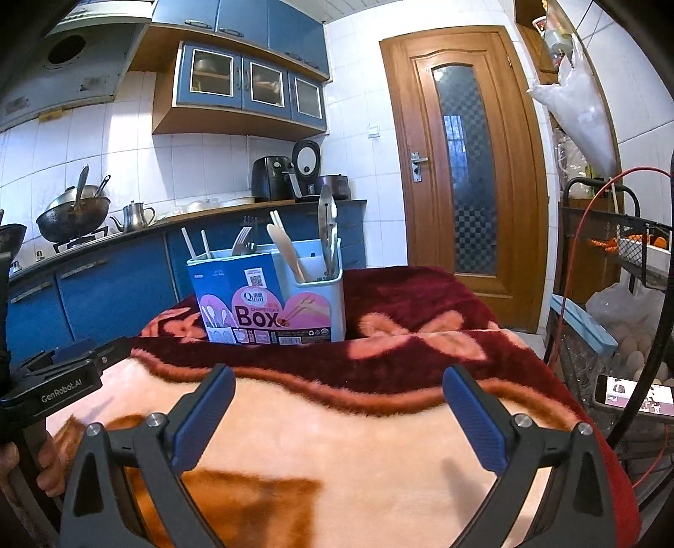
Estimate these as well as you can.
### Let me know whether the surface at column 228, row 176 is farther from the camera than 100 inches. (Y/N)
N.

### For the log: distance between the surface at column 312, row 468 and the surface at column 307, row 498, in inches? Round it.
About 1 inch.

### Tell me the distance from the viewpoint to the surface at column 307, row 498. Report lengths in inches. Round it.
About 4 inches.

### Who's farther from the camera here, the surface at column 497, row 325 or the surface at column 312, row 468?
The surface at column 497, row 325.

### Which is closer to where the photo was taken from, the surface at column 279, row 380 or the surface at column 356, row 73?
The surface at column 279, row 380.

### Along the viewing direction, how far away is the surface at column 191, row 177, in inches? Round it.
About 44 inches.

